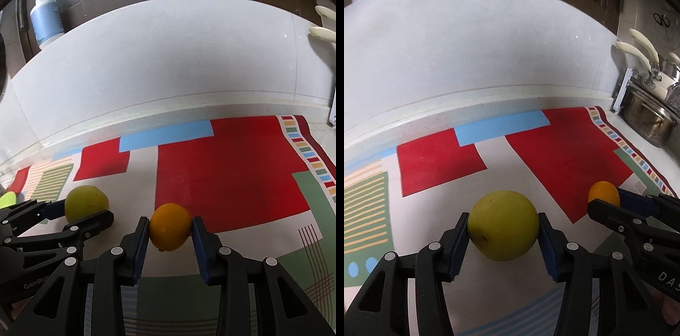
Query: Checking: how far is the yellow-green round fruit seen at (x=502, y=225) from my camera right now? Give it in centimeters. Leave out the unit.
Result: 8.6
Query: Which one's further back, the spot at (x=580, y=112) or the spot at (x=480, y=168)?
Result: spot at (x=580, y=112)
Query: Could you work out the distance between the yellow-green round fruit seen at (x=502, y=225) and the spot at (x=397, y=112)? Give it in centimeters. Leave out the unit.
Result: 20.6
